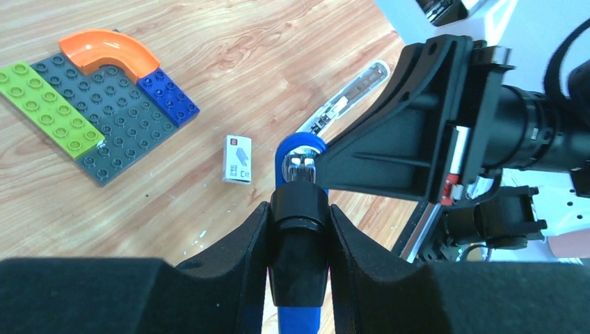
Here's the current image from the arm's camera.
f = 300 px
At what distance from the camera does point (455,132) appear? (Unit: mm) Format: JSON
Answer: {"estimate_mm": 173}
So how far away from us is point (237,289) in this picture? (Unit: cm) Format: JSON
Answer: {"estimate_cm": 6.5}
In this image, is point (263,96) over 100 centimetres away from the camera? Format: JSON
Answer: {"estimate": false}
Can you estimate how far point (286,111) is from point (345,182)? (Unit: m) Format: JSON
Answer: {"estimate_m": 0.258}
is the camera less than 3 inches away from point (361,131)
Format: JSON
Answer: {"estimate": false}
